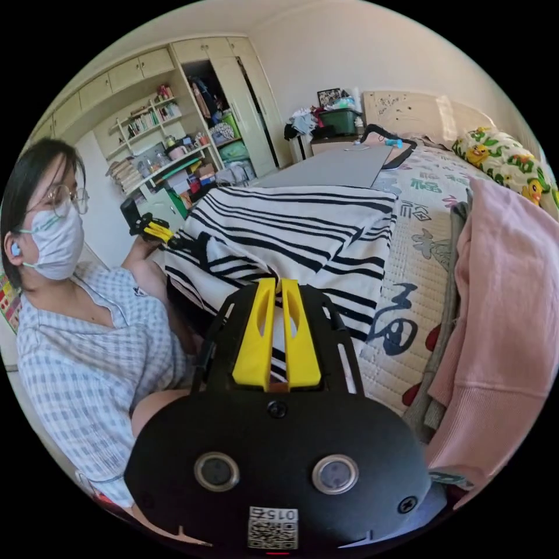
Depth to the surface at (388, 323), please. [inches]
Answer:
6.0 in.
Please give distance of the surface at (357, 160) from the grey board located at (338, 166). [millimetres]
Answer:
155 mm.
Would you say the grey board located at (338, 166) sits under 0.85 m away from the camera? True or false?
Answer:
True.
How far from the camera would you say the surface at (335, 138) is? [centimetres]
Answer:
144.5 cm.
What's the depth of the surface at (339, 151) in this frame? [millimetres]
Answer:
836 mm.
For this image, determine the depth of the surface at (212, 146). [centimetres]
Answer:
169.1 cm.
